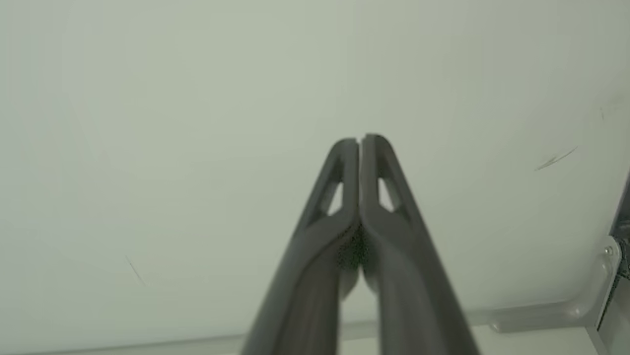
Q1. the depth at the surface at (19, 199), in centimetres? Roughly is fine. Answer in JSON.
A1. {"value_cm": 69}

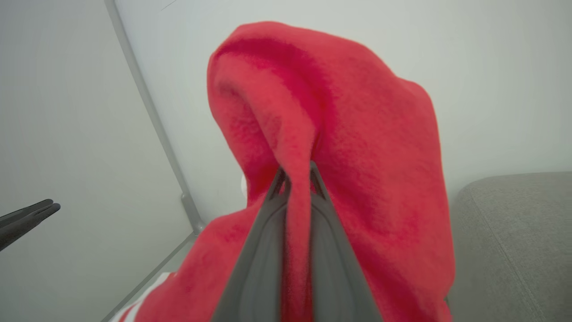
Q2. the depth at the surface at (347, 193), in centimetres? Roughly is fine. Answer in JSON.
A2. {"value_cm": 10}

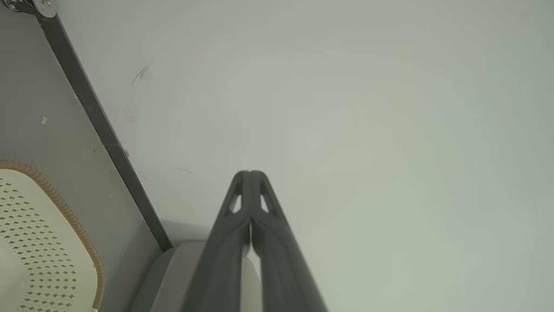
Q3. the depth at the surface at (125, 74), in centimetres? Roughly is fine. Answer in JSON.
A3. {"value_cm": 52}

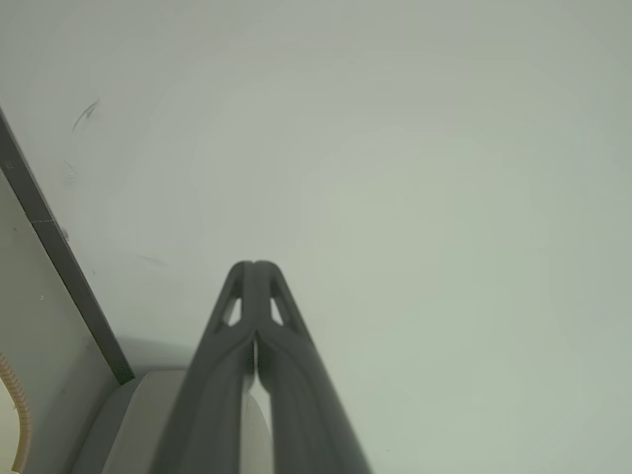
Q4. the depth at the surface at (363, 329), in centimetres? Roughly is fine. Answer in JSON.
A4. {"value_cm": 74}

